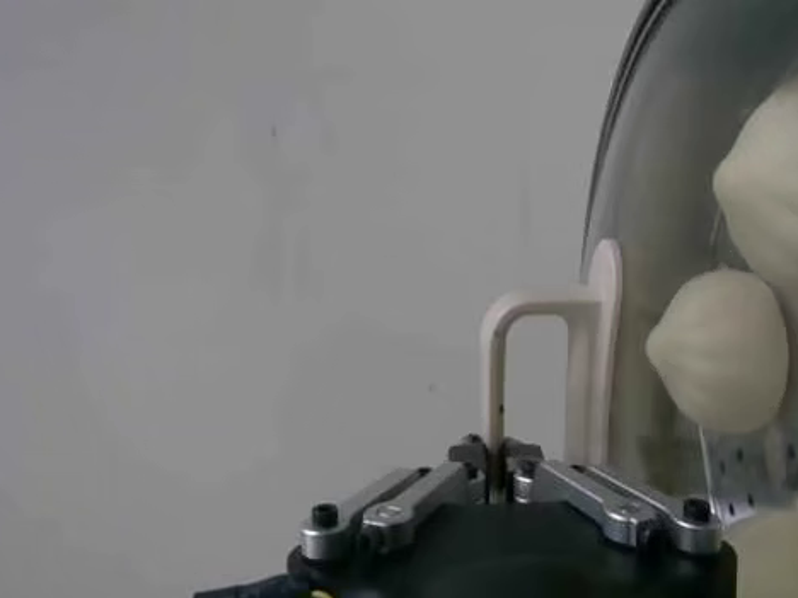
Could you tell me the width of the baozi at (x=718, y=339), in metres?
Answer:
0.057 metres
